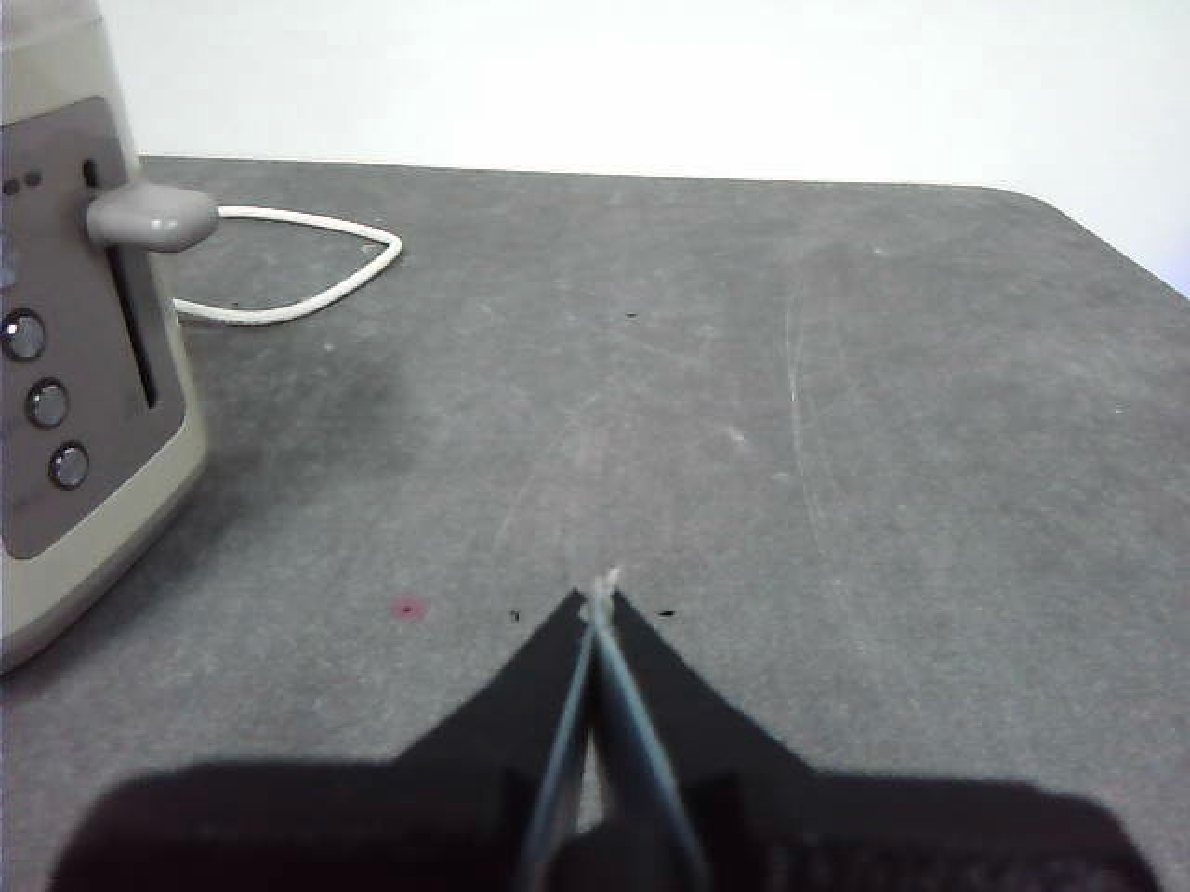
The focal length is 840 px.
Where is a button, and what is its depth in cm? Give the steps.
Location: (47, 404)
Endpoints: (37, 425), (58, 383)
Apparent span = √((58 - 37)² + (425 - 383)²) = 47 px
Actual span ≈ 1.3 cm
Depth = focal length · actual span / apparent span = 840 · 1.3 / 47 = 23.2 cm
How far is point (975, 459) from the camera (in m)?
0.38
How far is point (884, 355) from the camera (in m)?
0.47
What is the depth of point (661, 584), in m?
0.30
